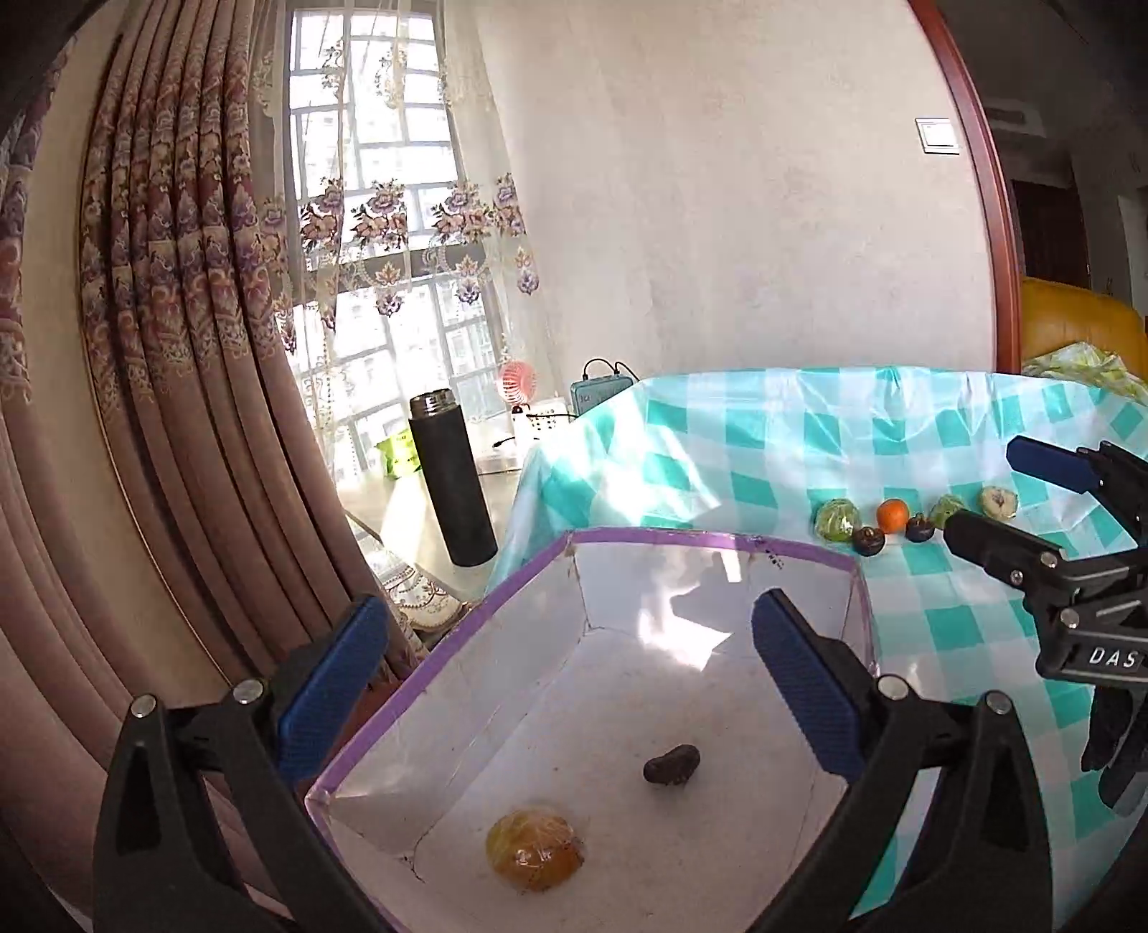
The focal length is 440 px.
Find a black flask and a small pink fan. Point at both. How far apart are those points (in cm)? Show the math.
Black flask: at (451, 476), depth ~ 50.2 cm
Small pink fan: at (517, 382), depth ~ 87.4 cm
Gap across the image ~ 18.9 cm
Depth gap = 87.4 - 50.2 = 37.2 cm
Straight-line distance = sqrt(gap across the image**2 + depth gap**2) = sqrt(18.9**2 + 37.2**2) = 41.7 cm
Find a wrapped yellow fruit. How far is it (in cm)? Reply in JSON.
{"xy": [534, 848], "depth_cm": 19.6}
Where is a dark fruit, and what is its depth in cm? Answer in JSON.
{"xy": [671, 764], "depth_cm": 24.2}
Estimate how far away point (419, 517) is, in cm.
71.1
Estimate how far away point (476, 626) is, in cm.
30.0
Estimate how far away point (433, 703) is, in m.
0.256
